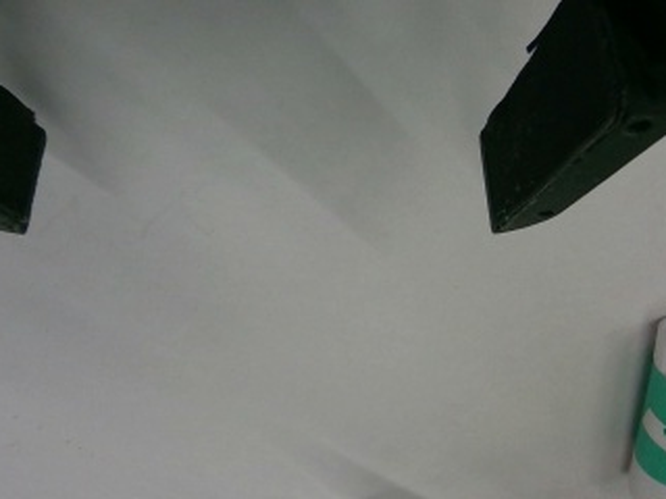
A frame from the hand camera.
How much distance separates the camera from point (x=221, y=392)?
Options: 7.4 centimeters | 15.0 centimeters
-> 15.0 centimeters
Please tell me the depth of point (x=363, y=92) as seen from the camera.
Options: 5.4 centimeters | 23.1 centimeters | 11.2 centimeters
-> 11.2 centimeters
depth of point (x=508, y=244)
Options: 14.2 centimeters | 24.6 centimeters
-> 14.2 centimeters
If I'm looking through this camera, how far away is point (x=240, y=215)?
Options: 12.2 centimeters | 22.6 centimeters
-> 12.2 centimeters
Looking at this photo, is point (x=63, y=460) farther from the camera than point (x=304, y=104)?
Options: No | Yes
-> Yes
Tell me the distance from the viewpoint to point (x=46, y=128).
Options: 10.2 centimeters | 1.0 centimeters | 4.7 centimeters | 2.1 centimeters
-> 10.2 centimeters
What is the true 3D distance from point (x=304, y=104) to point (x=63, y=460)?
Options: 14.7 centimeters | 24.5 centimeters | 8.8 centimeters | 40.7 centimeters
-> 14.7 centimeters
